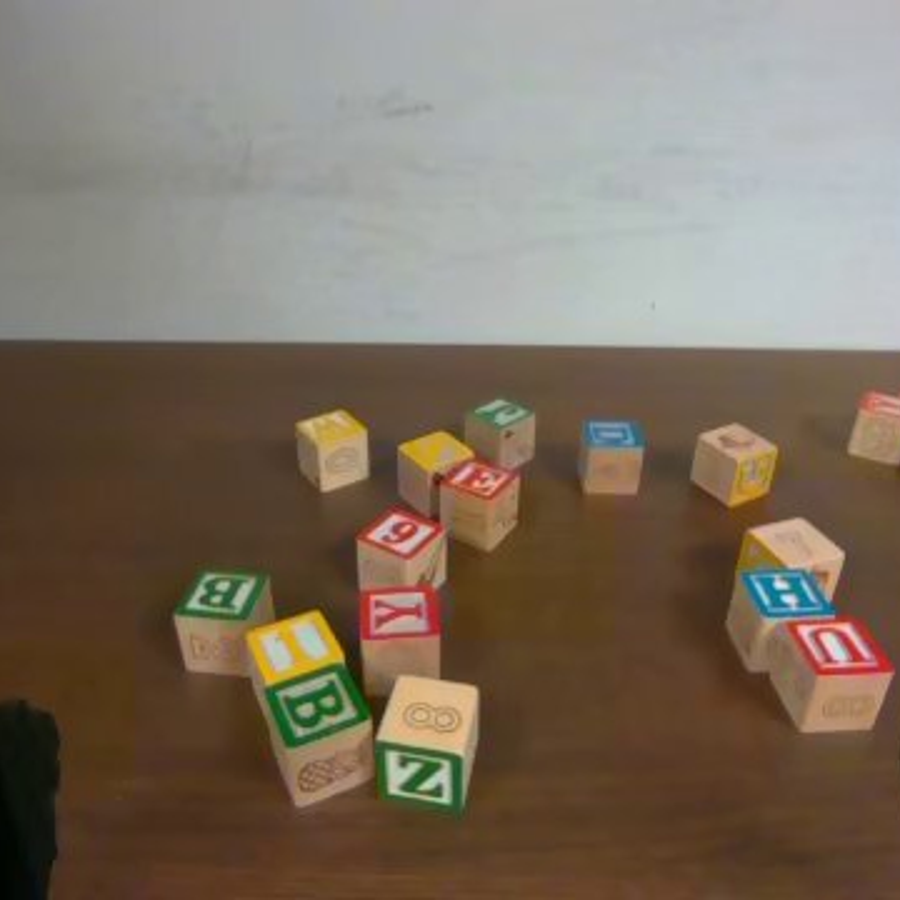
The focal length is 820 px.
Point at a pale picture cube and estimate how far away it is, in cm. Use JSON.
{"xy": [223, 608], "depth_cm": 32.1}
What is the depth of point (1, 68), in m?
0.527
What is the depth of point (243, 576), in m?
0.337
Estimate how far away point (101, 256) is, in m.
0.593
